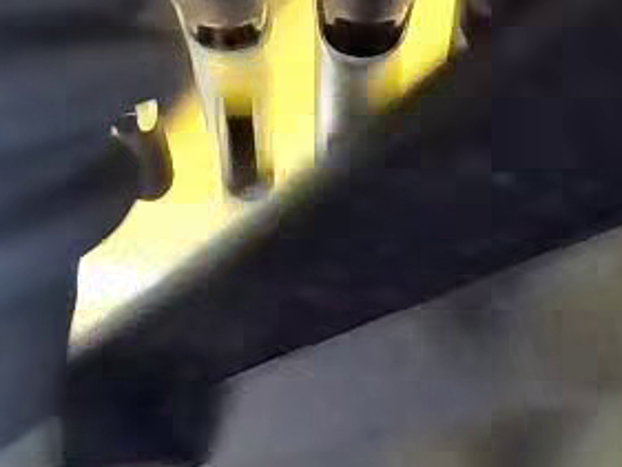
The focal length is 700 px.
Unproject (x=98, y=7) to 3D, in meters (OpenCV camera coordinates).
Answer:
(-0.018, -0.018, 0.061)

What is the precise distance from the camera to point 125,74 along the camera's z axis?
67 mm

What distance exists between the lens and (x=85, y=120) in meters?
0.066

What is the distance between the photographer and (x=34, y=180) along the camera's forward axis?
2.50 inches

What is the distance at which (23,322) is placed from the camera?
0.240 ft

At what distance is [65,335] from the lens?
0.280 ft

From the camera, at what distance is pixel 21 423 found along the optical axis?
8.7cm

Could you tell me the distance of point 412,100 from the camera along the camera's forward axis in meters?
0.119

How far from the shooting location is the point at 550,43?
111 mm

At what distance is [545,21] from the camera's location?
10.6cm
